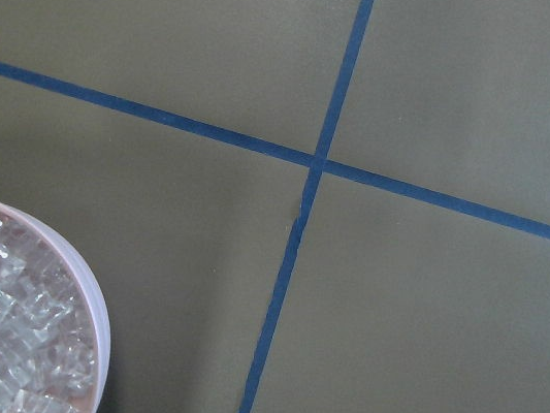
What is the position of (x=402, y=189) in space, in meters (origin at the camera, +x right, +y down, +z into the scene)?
(0.099, -0.013, 0.369)

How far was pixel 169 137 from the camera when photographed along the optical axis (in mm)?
370

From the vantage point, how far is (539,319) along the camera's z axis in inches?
14.57

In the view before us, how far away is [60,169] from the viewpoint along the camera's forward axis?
0.37 m

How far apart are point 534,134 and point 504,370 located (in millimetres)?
185

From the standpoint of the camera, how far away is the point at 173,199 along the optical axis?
37.1cm

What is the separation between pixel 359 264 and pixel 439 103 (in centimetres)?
14.0

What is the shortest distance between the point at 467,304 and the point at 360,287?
0.08 m

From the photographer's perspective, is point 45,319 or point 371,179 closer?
point 45,319

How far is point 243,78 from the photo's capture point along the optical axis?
14.50 inches

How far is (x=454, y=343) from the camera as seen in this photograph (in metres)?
0.37

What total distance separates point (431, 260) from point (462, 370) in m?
0.09

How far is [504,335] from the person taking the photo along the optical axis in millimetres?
370

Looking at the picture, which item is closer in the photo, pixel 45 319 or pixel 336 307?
pixel 45 319

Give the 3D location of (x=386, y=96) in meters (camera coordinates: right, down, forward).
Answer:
(0.087, -0.086, 0.367)

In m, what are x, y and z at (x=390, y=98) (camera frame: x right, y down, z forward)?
(0.090, -0.084, 0.367)

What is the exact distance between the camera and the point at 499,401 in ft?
1.22

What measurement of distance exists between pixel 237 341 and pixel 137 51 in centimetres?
23.8

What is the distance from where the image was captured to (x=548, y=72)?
36.6cm

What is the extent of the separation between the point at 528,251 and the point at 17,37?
431 mm
